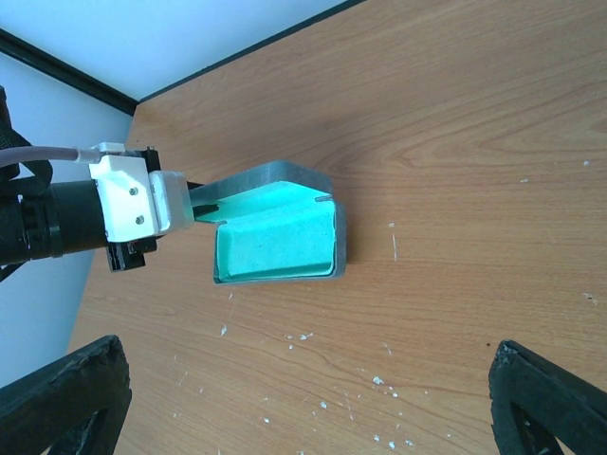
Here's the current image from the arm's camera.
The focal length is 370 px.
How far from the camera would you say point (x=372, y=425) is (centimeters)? 27.8 centimeters
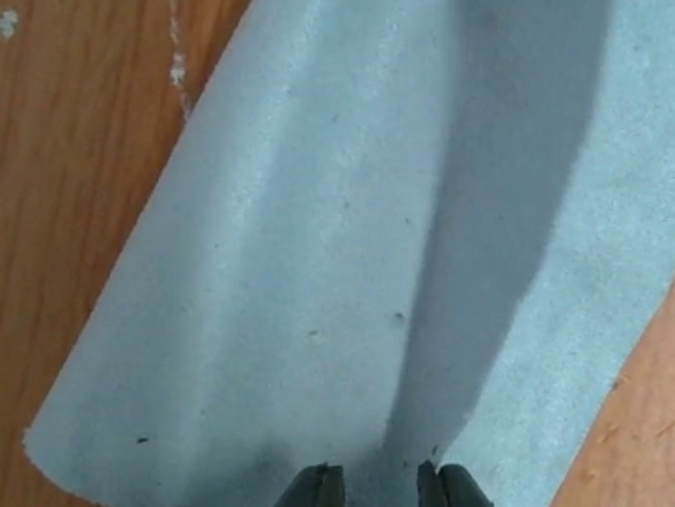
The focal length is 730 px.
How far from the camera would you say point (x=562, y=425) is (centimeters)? 9.9 centimeters
